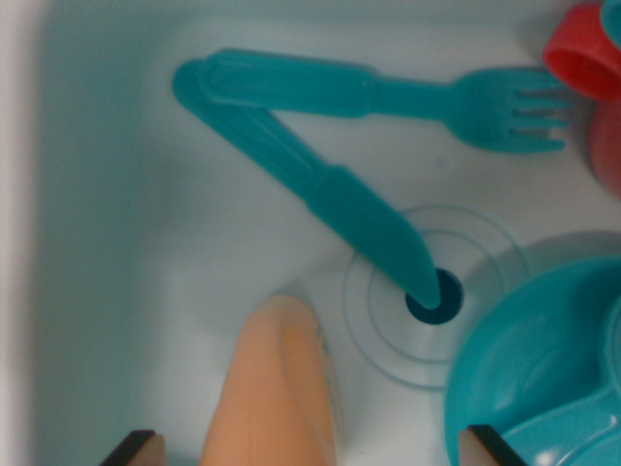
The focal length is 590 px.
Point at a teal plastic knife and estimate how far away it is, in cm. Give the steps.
Position in the image: (320, 194)
Edges: (180, 67), (437, 281)
Span in pixels = √((437 - 180)² + (281 - 67)²) = 334 px
Actual span ≈ 10.3 cm
Distance from the camera = focal length × actual span / span in pixels = 590 × 10.3 / 334 = 18.2 cm
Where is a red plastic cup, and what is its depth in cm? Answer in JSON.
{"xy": [582, 54], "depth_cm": 15.0}
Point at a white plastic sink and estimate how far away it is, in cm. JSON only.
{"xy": [116, 242], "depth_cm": 16.8}
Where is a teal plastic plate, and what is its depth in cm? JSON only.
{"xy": [528, 359], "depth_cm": 17.6}
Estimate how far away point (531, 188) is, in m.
0.183
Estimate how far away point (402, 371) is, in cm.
19.1
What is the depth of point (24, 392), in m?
0.132
